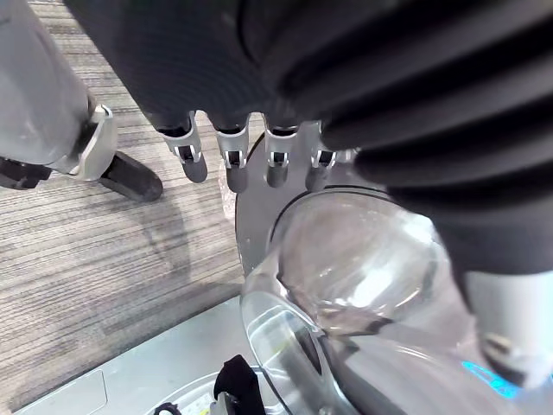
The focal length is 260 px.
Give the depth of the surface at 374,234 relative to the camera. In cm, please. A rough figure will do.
Approximately 22 centimeters.
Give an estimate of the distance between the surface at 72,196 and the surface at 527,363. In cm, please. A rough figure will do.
Approximately 62 centimeters.
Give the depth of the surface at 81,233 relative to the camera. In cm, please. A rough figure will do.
Approximately 50 centimeters.
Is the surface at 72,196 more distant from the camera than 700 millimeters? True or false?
False.
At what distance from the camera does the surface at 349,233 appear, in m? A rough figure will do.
Approximately 0.23 meters.
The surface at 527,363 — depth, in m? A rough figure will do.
Approximately 0.09 meters.
